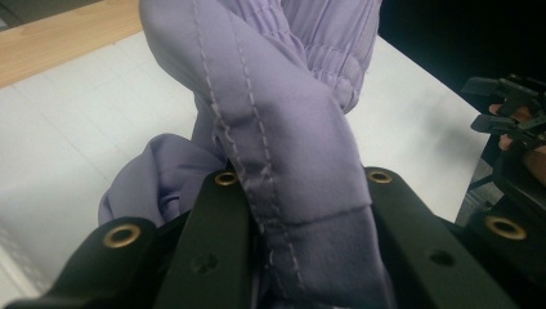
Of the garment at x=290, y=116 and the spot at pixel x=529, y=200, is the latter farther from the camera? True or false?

True

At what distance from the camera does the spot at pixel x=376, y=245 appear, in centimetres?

6 cm

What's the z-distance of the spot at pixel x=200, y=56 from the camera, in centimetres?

7 cm

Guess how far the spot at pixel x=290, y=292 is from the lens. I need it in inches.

3 in

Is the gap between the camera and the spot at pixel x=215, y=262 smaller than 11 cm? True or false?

True

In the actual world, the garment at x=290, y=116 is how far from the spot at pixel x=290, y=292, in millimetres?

43 mm

